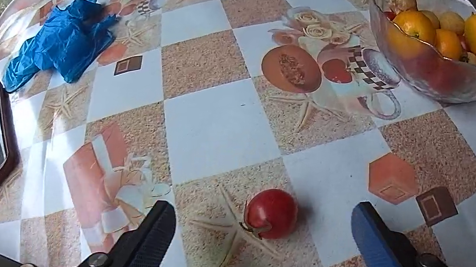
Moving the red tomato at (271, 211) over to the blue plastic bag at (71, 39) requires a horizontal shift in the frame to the left.
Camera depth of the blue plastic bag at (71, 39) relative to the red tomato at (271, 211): farther.
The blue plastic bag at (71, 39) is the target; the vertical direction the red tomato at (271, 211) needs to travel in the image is up.
